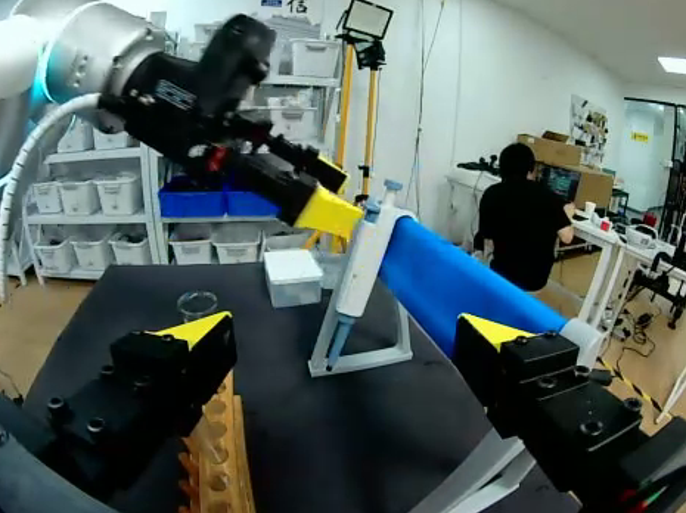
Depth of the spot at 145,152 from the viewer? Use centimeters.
149.7 cm.
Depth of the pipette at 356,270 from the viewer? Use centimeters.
30.7 cm.
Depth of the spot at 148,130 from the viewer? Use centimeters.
16.5 cm.
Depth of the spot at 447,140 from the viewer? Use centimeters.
260.0 cm.
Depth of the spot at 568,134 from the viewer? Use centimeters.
299.9 cm.
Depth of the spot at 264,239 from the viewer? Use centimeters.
208.1 cm.
